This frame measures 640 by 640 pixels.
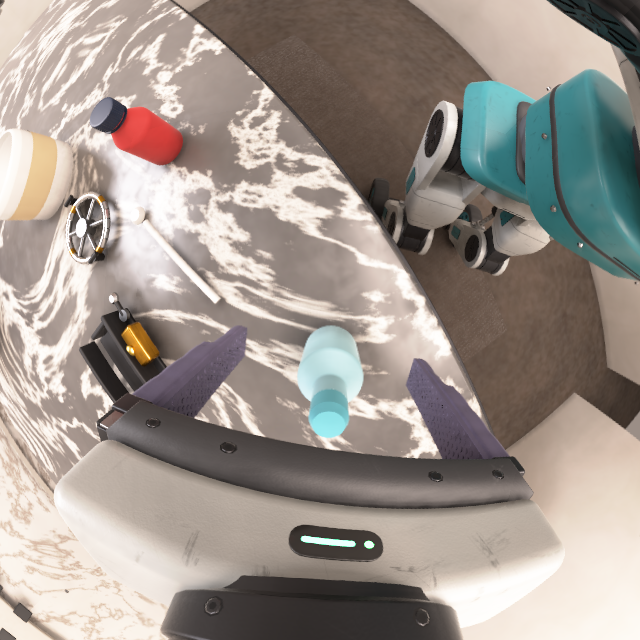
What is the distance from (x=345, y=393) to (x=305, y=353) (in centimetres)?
6.6

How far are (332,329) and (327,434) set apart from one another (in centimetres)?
13.7

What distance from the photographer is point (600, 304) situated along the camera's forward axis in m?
1.098

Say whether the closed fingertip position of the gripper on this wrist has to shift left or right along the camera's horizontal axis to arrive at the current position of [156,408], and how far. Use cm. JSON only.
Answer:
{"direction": "left", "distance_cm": 5.8}

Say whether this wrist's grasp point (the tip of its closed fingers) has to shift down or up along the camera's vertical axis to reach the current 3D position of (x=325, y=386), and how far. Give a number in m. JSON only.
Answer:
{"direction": "down", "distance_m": 0.021}

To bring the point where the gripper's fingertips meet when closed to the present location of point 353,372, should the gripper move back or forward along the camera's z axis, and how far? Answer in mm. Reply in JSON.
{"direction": "forward", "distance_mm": 24}

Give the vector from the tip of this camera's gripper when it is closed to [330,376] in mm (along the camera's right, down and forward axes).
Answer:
(2, 16, 10)

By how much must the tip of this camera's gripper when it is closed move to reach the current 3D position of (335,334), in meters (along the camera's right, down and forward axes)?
(0.009, -0.014, 0.070)

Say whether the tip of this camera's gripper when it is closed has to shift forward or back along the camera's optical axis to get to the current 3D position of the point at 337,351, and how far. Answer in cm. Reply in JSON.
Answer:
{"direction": "forward", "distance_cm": 2.7}

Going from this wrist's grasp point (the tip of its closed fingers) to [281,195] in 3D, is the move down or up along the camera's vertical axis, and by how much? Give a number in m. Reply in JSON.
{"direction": "up", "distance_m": 0.169}

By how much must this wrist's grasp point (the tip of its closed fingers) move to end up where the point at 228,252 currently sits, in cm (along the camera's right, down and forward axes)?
(-11.4, -10.8, 9.8)

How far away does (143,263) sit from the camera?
311 mm

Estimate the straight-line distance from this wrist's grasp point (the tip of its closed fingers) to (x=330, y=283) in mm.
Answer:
123

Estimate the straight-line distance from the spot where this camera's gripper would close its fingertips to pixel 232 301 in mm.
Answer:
165

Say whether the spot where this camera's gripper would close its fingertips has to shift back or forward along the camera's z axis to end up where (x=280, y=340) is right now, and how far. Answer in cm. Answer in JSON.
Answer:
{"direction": "forward", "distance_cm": 11.9}

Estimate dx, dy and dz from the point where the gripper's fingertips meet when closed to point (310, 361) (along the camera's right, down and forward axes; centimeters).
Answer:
(-1.5, 0.7, 2.7)

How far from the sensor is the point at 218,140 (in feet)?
0.890

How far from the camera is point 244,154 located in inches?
10.84

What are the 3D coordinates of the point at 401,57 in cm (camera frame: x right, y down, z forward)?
(41.0, -132.1, 89.0)

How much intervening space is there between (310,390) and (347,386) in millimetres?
31
